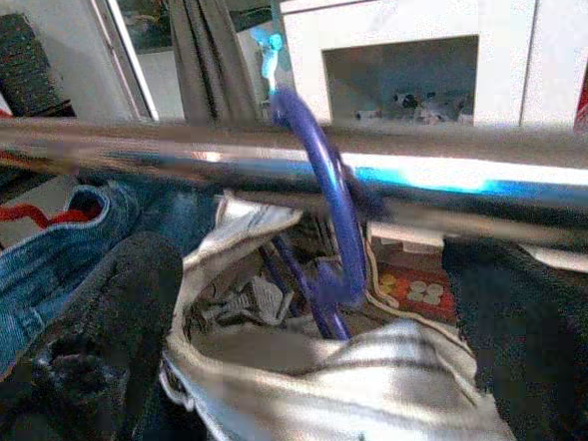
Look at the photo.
Q1. How far from the spot at [501, 324] is the spot at [381, 346]?
(a) 61 mm
(b) 32 mm
(c) 115 mm
A1. b

Q2. Is the distance from the camera to the spot at [560, 72] smaller than the distance from the camera to the spot at [501, 324]?
(a) No
(b) Yes
A2. a

Q3. camera to the spot at [70, 207] distance pls
(a) 471 mm
(b) 215 mm
(c) 98 mm
(d) 45 mm
A3. b

